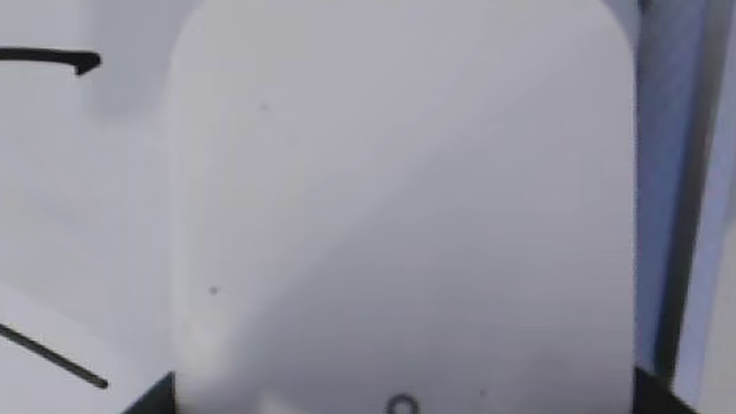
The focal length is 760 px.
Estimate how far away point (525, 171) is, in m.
0.098
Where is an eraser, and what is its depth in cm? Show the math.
Position in the image: (402, 269)
Edge pixels: (175, 312), (632, 312)
Size in the image = 632 - 175 = 457 px
True size ~ 5.9 cm
Distance from the camera = focal length * true size / size in the image = 760 * 5.9 / 457 = 9.8 cm
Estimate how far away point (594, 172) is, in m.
0.098
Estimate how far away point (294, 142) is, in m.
0.097
